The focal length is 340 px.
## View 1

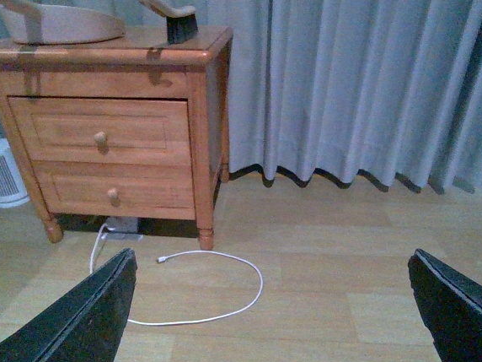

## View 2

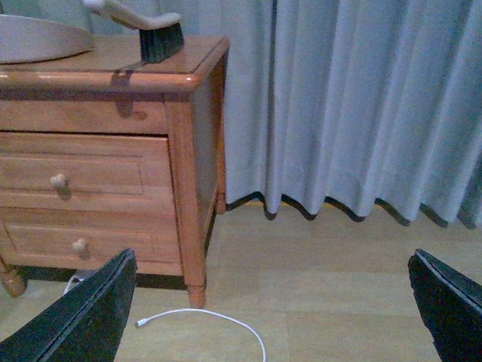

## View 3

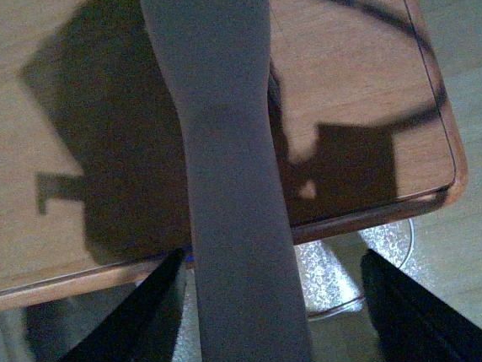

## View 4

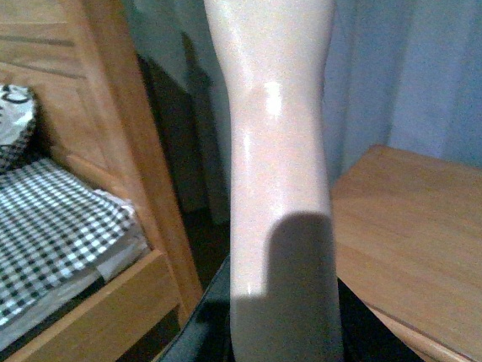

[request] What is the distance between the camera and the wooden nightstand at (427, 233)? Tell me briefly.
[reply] 53.6 cm, roughly.
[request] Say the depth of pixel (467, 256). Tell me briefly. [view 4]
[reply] 49.3 cm, roughly.
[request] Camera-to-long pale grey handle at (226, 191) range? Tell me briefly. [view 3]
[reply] About 7.8 cm.
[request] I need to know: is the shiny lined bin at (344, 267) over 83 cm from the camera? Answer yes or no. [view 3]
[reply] No.
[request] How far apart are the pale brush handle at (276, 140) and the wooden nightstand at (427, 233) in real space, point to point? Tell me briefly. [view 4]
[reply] 55.2 cm or so.
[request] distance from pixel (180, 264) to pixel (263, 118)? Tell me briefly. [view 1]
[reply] About 47.8 cm.
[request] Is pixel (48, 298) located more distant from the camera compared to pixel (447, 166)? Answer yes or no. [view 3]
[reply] Yes.
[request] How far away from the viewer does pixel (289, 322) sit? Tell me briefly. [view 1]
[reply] Estimated at 70.1 cm.
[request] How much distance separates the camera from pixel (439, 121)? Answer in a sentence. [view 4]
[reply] The depth is 68.5 cm.
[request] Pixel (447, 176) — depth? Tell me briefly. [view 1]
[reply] Close to 100.2 cm.
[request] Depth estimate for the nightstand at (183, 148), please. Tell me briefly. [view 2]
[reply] Looks like 50.6 cm.
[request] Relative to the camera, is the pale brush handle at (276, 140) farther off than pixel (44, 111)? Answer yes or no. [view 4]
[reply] No.
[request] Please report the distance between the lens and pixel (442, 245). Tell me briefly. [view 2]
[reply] About 90.2 cm from the camera.
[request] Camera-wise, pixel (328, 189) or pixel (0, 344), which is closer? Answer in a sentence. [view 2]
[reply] The nearer one is pixel (0, 344).
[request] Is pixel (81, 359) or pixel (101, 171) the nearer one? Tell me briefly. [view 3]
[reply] Going with pixel (81, 359).
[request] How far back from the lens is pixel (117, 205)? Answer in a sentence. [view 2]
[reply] It's roughly 57.1 cm from the lens.
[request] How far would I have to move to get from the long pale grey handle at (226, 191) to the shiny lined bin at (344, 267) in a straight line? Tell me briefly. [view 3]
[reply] About 59.7 cm apart.
